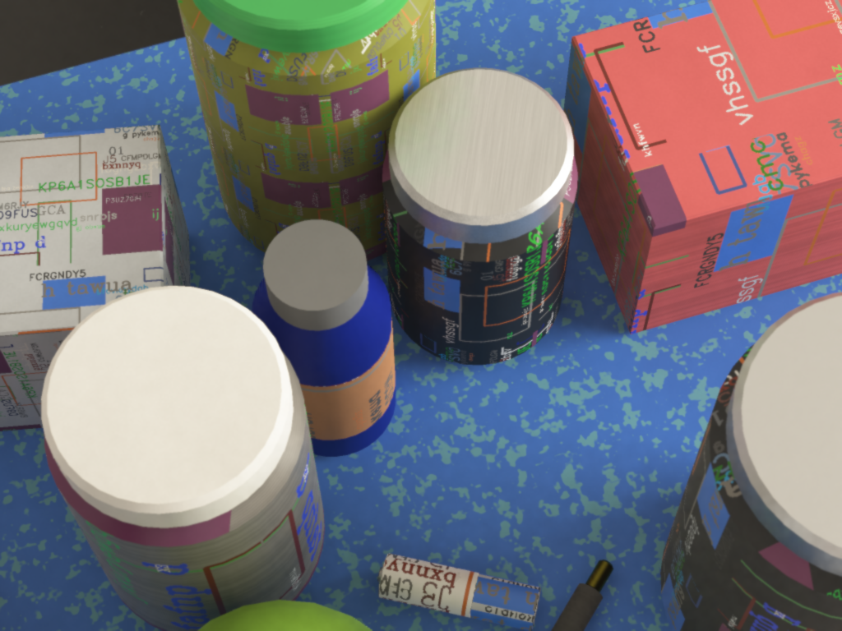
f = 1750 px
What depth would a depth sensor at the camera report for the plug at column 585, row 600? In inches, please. Roughly 21.7 inches.
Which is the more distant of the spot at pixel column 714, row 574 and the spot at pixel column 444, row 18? The spot at pixel column 444, row 18.
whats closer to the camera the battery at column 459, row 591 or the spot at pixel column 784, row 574 The spot at pixel column 784, row 574.
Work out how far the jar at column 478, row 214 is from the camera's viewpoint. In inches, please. Roughly 20.1 inches.
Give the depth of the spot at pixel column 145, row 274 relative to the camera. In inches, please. Roughly 21.0 inches.
